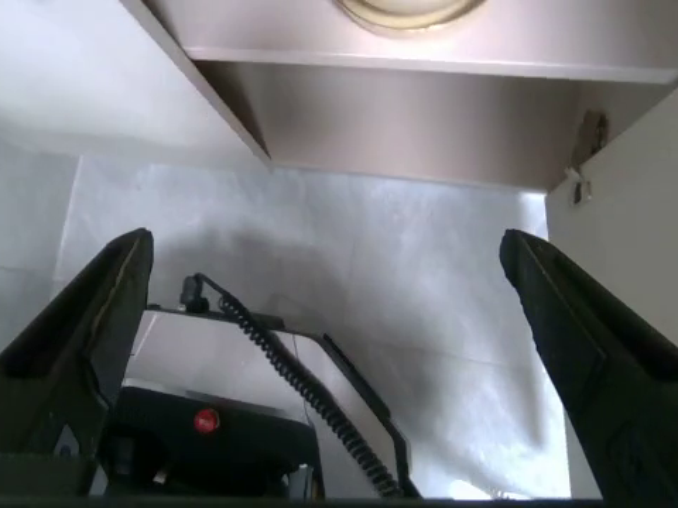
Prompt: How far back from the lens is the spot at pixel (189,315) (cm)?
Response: 54.8

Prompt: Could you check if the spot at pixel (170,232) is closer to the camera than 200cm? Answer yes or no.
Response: Yes.

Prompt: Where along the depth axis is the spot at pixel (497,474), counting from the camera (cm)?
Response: 70.3

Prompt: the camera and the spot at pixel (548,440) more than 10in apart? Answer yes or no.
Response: Yes.

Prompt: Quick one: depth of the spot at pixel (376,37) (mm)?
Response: 363

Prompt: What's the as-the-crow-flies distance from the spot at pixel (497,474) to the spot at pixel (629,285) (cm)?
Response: 41.8

